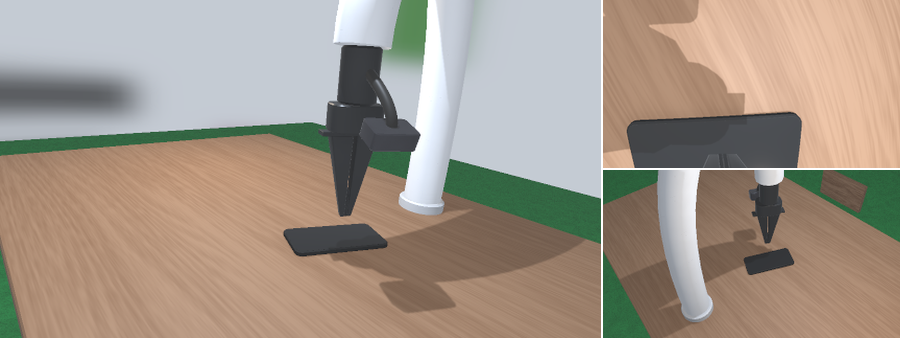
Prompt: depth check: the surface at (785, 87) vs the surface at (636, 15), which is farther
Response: the surface at (785, 87)

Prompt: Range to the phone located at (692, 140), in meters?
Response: 0.181m

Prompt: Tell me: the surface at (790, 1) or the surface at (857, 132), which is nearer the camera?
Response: the surface at (790, 1)

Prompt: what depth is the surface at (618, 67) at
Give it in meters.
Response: 0.166m

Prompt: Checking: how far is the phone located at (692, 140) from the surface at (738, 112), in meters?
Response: 0.046m

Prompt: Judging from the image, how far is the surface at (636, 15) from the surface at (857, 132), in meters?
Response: 0.236m

